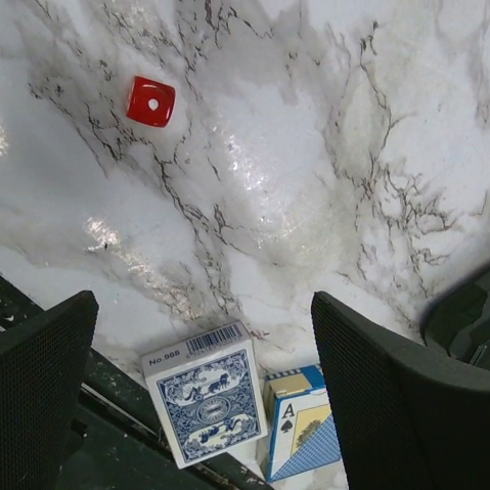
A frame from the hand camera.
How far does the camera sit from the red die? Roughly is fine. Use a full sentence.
Along the camera's viewing axis, the red die is 16 cm out.
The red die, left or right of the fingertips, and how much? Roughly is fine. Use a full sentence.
Measured sideways from the fingers, the position of the red die is 2 cm left.
